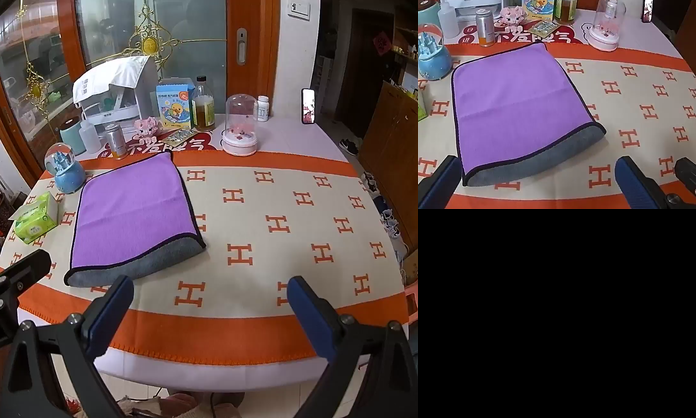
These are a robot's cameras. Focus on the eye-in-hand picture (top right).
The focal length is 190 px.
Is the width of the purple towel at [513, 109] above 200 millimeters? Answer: Yes
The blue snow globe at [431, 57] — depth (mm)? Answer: 411 millimeters or so.
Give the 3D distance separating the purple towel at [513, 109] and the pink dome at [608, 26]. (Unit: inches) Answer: 15.2 inches or so.
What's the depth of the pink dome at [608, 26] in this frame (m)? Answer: Looks like 0.516 meters.
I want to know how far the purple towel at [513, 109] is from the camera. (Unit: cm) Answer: I'd say 41.1 centimeters.
